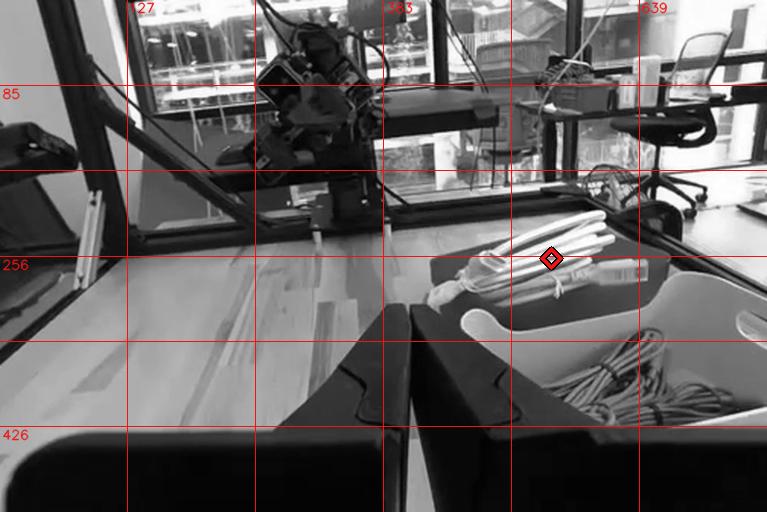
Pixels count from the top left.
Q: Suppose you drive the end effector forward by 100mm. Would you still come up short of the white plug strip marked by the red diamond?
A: Yep
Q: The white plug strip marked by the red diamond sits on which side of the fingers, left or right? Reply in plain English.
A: The white plug strip marked by the red diamond lies to the gripper's right.
